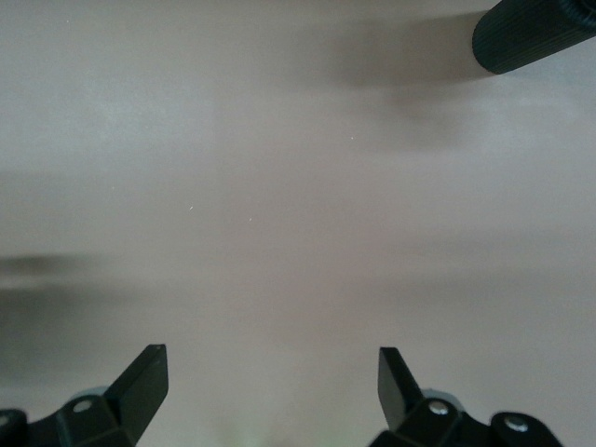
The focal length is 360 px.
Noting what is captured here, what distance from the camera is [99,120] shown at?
56.3 cm

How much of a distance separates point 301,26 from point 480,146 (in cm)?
33.8

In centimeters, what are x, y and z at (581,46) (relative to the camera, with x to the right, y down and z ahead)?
(43.3, -27.6, 55.1)

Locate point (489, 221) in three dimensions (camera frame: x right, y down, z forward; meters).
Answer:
(0.316, -0.006, 0.598)

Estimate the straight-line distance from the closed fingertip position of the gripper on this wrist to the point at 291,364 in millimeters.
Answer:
514

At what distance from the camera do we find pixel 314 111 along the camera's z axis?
56.4 cm

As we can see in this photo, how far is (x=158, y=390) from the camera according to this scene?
14.7 centimetres

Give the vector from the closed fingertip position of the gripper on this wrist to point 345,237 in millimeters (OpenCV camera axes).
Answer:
(87, -40, 437)

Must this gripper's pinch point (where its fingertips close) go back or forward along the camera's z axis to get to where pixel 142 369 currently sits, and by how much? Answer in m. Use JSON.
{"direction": "back", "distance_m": 0.034}

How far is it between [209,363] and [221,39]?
1.770 ft

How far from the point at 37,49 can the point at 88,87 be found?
89 mm

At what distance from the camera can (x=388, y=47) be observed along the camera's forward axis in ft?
1.799

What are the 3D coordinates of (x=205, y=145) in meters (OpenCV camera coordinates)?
(-0.151, -0.126, 0.572)

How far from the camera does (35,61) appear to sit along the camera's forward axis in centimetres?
54.7

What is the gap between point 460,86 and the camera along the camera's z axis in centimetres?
56.0

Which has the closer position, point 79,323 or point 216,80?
point 216,80

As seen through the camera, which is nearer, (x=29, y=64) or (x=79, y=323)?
(x=29, y=64)

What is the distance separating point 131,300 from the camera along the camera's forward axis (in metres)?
0.618

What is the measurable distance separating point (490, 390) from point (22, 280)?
85.0cm

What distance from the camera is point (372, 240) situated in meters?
0.603

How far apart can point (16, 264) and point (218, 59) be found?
0.481m

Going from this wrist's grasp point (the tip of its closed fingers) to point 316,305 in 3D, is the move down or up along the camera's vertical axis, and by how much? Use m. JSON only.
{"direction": "down", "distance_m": 0.080}

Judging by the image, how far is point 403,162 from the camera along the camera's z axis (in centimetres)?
58.0

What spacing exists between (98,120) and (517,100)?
0.662 m

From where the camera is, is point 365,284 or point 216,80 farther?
point 365,284
